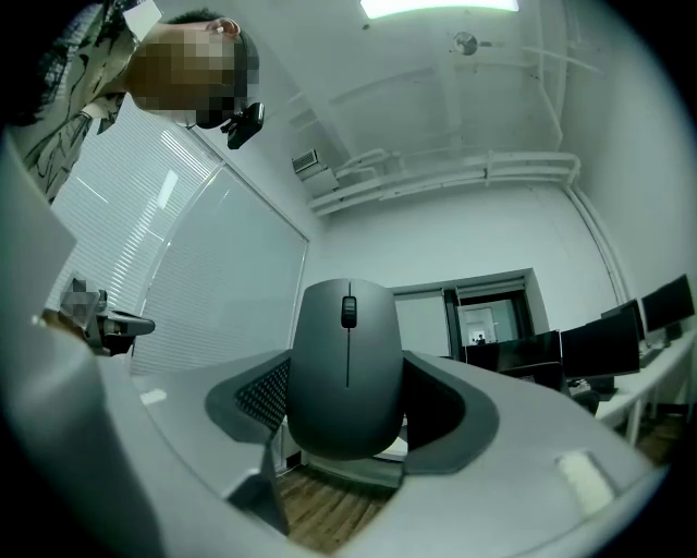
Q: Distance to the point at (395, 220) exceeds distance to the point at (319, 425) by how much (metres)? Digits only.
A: 1.7
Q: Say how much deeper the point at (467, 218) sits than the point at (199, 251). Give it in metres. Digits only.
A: 0.6
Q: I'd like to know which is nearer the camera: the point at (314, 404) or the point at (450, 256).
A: point at (314, 404)
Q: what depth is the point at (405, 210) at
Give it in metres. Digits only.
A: 1.8
